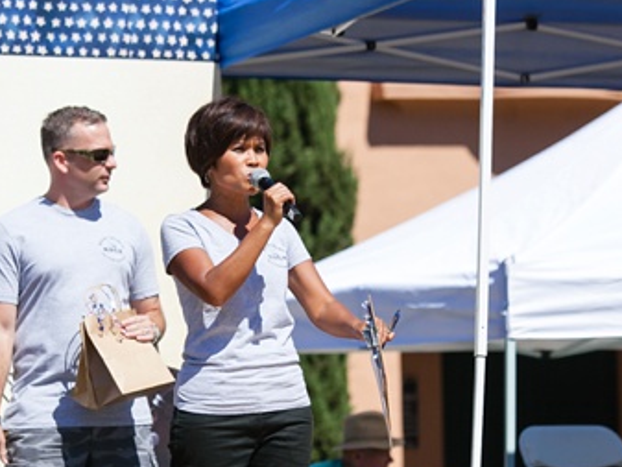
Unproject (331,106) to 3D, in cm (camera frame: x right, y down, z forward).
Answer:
(15, -96, 1636)

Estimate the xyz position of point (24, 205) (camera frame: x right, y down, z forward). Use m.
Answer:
(-0.84, -0.08, 6.30)

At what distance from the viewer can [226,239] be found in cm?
571

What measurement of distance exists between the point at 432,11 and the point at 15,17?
180 centimetres

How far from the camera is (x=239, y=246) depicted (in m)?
5.53

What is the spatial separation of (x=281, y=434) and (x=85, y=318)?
0.73 metres

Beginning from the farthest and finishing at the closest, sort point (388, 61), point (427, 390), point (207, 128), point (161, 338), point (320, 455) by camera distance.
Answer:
point (427, 390), point (320, 455), point (388, 61), point (161, 338), point (207, 128)

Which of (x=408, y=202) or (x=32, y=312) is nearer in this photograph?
(x=32, y=312)

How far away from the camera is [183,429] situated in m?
5.59

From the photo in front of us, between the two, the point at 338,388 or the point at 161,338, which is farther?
the point at 338,388

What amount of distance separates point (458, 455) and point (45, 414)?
13132 mm

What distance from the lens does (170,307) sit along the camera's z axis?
7.21 m

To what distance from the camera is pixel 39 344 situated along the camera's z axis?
20.4 ft

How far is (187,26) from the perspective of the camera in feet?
24.1

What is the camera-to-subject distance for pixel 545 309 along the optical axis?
9.07 m

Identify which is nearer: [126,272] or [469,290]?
[126,272]

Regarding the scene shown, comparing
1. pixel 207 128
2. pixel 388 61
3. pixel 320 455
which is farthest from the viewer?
pixel 320 455

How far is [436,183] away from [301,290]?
37.3ft

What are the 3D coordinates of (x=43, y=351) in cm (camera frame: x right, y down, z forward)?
(-77, 34, 621)

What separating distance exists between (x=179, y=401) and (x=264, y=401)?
0.73ft

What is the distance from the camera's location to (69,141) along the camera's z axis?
245 inches

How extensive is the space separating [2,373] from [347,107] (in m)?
10.9

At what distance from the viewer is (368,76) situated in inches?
348
